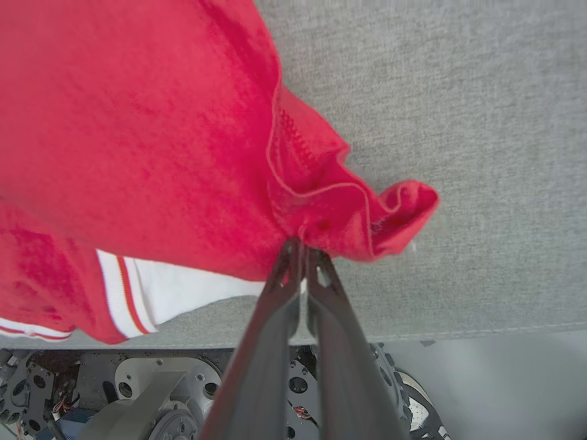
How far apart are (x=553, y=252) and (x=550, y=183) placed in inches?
1.18

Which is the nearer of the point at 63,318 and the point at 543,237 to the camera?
the point at 543,237

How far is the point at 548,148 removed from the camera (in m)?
0.110

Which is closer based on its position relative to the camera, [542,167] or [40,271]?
[542,167]

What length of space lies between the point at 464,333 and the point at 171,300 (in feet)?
0.440

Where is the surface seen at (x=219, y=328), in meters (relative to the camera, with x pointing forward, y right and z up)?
(0.150, -0.037, -0.054)

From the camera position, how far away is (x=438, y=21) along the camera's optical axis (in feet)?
0.337

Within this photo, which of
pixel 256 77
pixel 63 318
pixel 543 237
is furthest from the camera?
pixel 63 318

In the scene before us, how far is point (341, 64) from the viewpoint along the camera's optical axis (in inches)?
4.31

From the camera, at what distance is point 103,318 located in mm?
139

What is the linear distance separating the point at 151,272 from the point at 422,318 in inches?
4.91

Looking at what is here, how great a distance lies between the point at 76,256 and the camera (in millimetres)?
134

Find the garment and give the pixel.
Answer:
[84, 122]

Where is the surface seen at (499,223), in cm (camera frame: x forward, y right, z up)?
(12.1, 8.4, -0.1)

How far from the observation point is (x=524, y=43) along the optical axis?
0.102 metres

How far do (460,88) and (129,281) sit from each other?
15.6 centimetres

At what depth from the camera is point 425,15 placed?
103 millimetres

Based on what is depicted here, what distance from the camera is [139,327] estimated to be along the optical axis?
0.142 metres
